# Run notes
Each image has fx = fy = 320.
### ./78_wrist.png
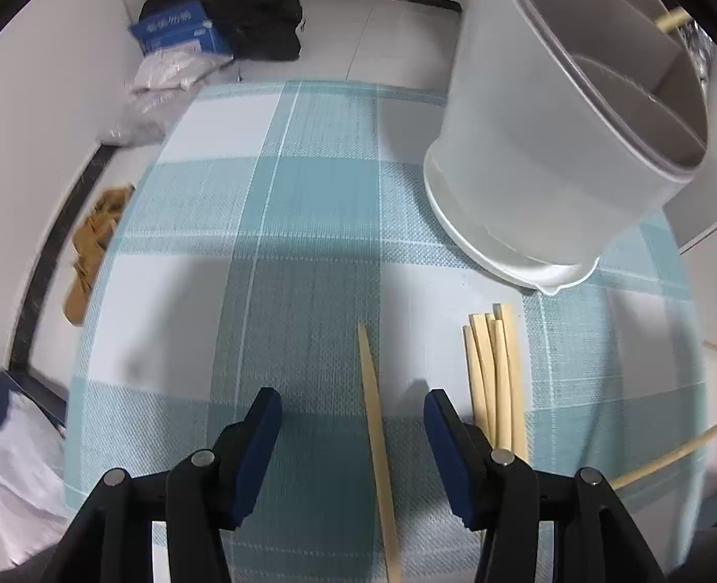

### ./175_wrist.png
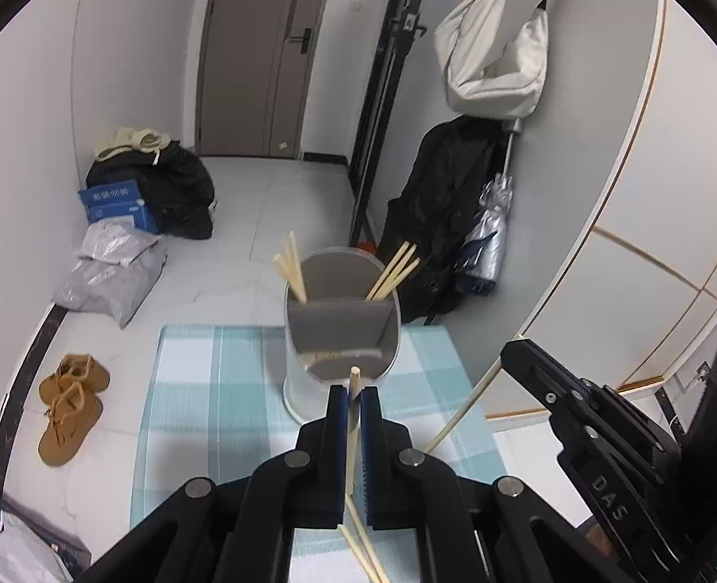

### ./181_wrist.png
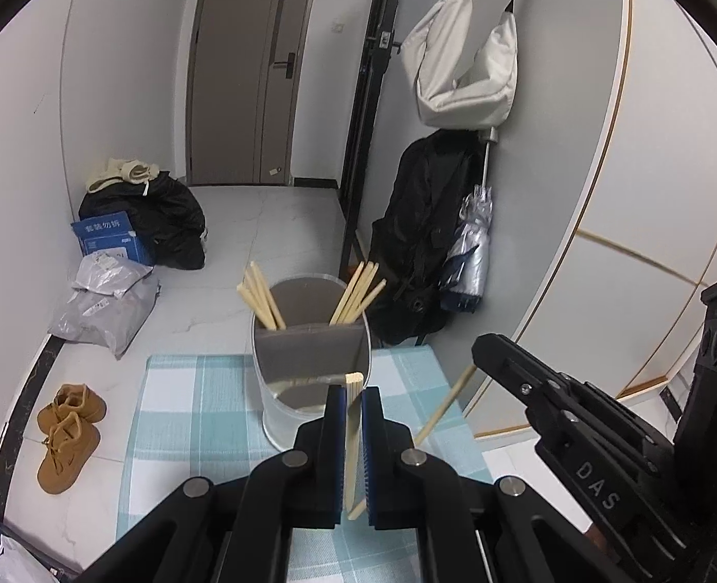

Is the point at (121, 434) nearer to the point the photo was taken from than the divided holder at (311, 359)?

Nope

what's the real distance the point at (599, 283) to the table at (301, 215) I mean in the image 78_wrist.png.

Approx. 0.184 meters

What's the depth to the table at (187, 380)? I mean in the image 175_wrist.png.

Approx. 0.350 meters

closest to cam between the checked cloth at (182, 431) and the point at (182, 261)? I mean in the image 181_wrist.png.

The checked cloth at (182, 431)

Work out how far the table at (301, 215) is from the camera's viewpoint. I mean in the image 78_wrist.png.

Approx. 0.159 meters

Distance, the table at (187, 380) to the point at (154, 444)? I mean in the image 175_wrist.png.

Approx. 0.099 meters

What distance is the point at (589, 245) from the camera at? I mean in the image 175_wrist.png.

Approx. 0.391 meters

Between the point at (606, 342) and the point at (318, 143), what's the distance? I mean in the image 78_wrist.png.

Approx. 0.212 meters

